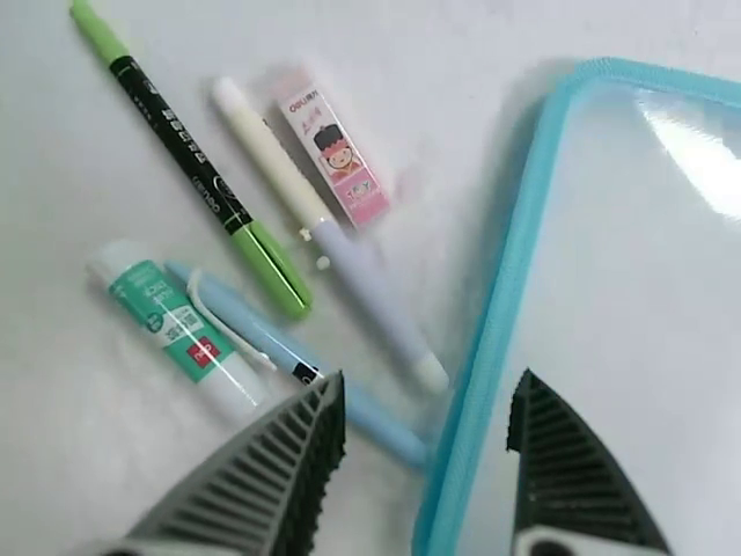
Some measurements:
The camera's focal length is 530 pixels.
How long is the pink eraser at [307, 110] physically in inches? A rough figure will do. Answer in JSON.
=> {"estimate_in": 2}
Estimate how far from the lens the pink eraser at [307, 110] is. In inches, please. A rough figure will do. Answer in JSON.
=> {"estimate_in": 7}
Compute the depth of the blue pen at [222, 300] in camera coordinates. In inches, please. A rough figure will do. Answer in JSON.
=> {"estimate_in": 7}
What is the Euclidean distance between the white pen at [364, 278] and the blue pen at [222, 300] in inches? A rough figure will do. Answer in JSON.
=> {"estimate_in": 2}
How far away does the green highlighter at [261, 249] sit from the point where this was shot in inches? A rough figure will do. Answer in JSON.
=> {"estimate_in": 7}
